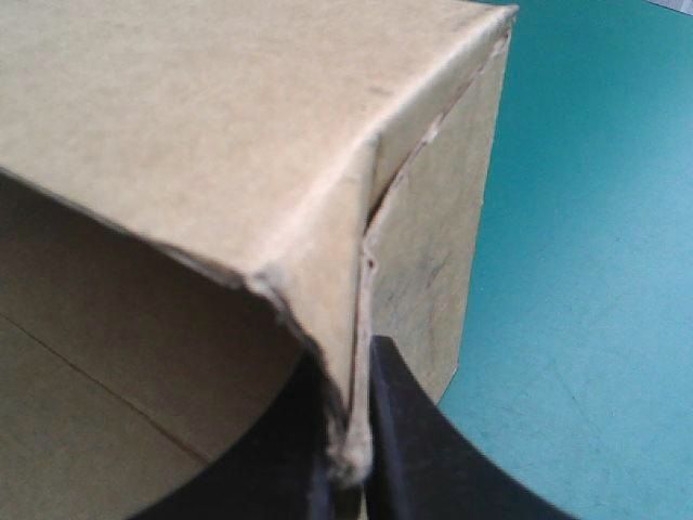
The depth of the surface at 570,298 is 28 cm.
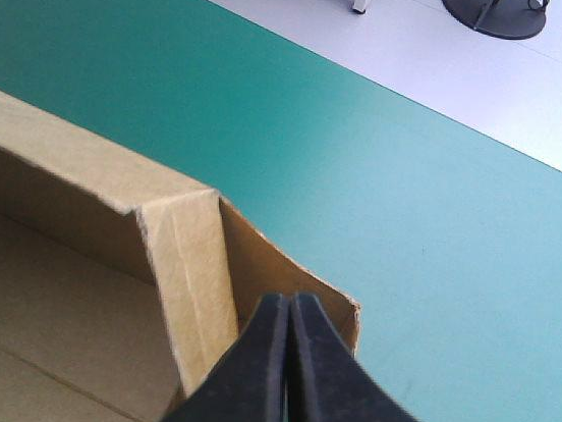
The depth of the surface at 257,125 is 61 cm.
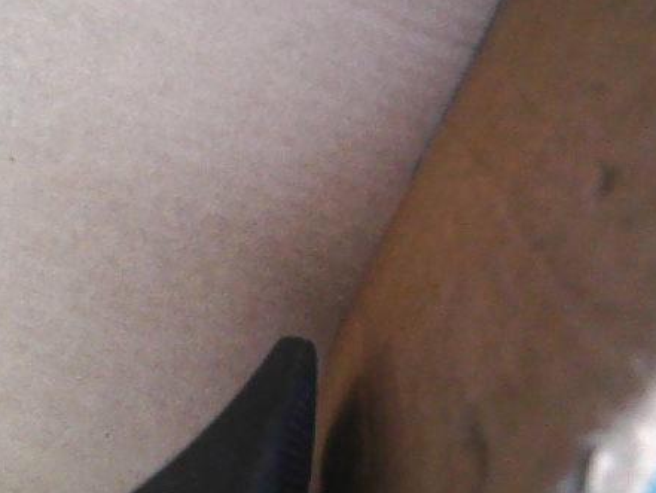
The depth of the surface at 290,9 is 15 cm.
